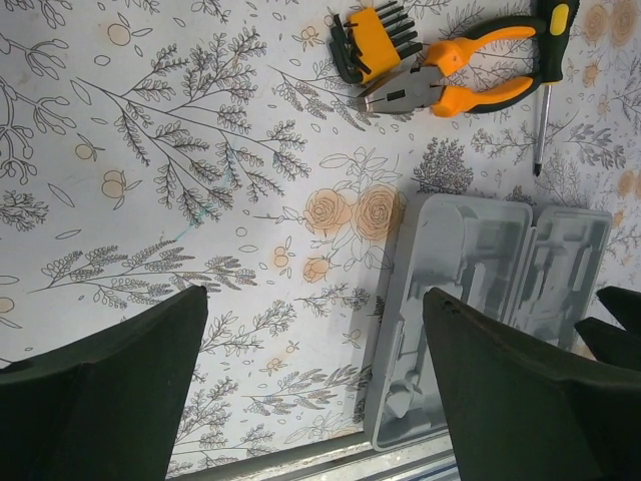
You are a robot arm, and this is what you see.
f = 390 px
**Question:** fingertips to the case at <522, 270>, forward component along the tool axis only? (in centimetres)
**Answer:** About 11.2 centimetres.

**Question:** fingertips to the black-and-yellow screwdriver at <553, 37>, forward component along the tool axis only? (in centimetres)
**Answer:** About 20.9 centimetres.

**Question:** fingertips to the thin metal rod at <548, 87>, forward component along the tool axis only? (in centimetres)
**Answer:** About 20.3 centimetres.

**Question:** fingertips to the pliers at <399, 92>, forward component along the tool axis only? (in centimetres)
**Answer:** About 13.3 centimetres.

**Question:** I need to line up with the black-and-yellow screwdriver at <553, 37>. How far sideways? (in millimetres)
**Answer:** Right: 169 millimetres.

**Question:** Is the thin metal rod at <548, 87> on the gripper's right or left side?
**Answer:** Right.

